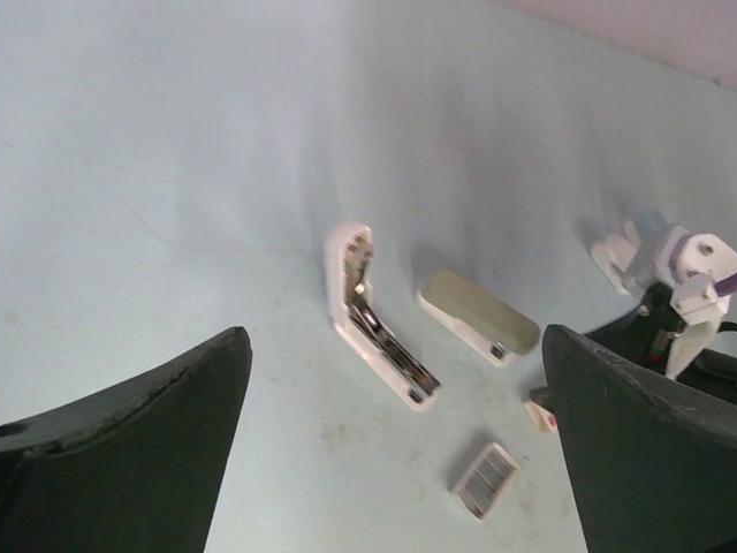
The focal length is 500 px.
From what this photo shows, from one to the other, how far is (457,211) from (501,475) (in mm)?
245

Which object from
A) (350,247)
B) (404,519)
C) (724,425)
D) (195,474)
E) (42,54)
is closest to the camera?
(724,425)

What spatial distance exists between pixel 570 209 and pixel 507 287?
142mm

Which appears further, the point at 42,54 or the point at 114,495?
the point at 42,54

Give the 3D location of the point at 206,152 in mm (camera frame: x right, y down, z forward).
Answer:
(-133, -103, 421)

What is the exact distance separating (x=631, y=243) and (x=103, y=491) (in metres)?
0.58

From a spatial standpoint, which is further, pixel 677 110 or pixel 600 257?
pixel 677 110

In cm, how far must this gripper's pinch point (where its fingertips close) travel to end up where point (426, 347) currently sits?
28.2

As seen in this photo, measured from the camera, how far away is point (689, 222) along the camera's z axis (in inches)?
23.81

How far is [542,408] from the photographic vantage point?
1.379 feet

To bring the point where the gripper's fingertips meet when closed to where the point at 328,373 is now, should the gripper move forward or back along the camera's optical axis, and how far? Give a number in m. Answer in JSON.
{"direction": "forward", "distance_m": 0.241}

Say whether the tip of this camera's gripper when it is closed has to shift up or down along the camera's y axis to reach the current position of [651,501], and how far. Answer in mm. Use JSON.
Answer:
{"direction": "down", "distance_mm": 21}

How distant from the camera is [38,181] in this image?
14.61 inches

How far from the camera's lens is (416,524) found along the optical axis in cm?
37.2

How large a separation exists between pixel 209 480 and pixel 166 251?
0.966ft

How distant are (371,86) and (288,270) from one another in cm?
22.1

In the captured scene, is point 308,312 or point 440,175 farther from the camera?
point 440,175

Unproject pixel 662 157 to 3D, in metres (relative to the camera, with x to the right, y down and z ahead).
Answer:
(0.394, -0.160, 0.632)

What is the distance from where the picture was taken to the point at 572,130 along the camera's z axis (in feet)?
1.93

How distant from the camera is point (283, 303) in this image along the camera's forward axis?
398 millimetres

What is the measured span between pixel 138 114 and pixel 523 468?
0.43 m

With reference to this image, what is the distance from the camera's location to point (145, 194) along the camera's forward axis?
15.44 inches

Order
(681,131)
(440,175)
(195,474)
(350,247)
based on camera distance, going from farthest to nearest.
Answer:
1. (681,131)
2. (440,175)
3. (350,247)
4. (195,474)

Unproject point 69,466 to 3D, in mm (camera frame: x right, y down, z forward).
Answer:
(-41, 26, 71)

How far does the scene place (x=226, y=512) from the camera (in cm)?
33.6

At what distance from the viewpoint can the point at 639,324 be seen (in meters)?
0.32

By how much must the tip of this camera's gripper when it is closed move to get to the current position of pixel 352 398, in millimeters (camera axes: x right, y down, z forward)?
(-20, 77, 241)
